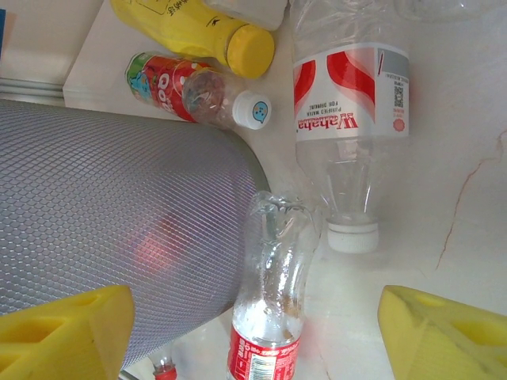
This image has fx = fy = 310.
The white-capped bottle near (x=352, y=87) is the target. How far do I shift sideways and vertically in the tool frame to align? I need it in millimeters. right 52, up 47
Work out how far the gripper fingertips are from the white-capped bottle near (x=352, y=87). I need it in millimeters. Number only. 126
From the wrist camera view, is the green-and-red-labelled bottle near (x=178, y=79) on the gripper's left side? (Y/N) Y
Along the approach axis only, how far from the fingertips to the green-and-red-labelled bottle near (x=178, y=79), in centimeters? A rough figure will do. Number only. 24
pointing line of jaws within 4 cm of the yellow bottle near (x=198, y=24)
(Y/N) N
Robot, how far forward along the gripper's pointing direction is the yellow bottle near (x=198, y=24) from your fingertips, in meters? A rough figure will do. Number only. 0.24
